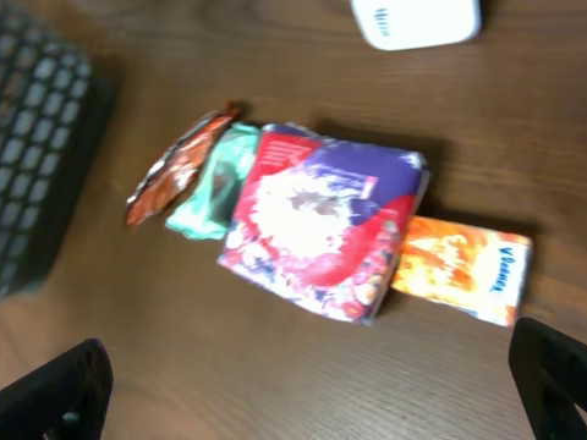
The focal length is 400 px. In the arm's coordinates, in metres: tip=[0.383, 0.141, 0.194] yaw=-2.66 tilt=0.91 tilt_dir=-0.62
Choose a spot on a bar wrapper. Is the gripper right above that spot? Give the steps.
Bar wrapper: pixel (464, 262)
Where the gripper would land: (452, 363)
Error right in the image ≈ 0.021 m
Error up in the image ≈ 0.057 m
Image right, in the arm's axes = (cos(yaw), sin(yaw)) = (cos(-2.66), sin(-2.66)) = (-0.886, -0.463)
Image up, in the arm's axes = (-sin(yaw), cos(yaw)) = (0.463, -0.886)
Move = error right × image right + error up × image up = 0.021 × (-0.886, -0.463) + 0.057 × (0.463, -0.886) = (0.008, -0.060) m
Target = tip + move = (0.383, 0.141) + (0.008, -0.060) = (0.391, 0.081) m
Length of the move = √(0.008² + (-0.060)²) = 0.061 m
Lined up (within 0.02 m)? 0.061 ≥ 0.02, so no
